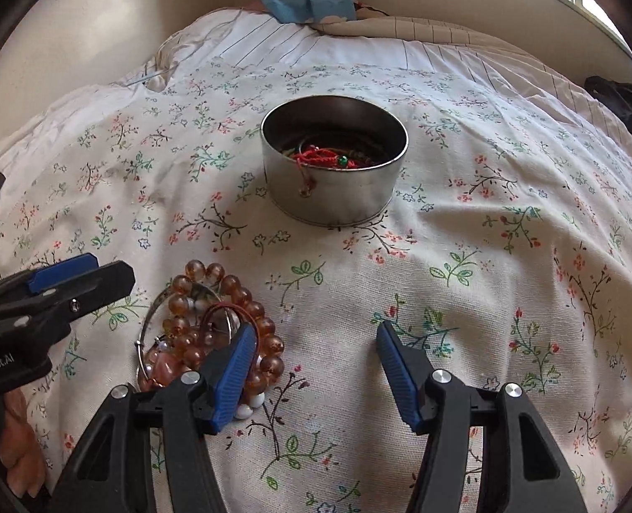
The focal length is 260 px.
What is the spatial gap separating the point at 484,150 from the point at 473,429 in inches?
8.03

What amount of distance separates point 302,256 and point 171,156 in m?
0.231

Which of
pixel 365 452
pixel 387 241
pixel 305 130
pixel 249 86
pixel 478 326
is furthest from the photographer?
pixel 249 86

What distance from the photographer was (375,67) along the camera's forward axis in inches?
14.65

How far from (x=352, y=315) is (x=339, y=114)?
0.158m

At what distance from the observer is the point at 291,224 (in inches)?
6.66

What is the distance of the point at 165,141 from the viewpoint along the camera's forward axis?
254mm

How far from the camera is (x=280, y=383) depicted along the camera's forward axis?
0.359 feet

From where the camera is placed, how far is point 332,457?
3.28 inches

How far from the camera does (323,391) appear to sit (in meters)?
0.104

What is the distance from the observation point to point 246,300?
0.131 m

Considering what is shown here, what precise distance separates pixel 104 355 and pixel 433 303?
0.188m

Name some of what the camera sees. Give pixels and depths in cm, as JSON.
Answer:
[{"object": "round metal tin", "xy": [335, 174], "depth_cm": 13.2}]

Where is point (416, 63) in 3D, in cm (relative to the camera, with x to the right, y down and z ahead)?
(20.4, -40.0, 38.4)

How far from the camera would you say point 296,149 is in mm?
190

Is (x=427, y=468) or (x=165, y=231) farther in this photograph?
(x=165, y=231)

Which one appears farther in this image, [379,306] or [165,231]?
[165,231]

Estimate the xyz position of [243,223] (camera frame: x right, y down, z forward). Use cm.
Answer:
(-5.0, -2.3, 17.1)
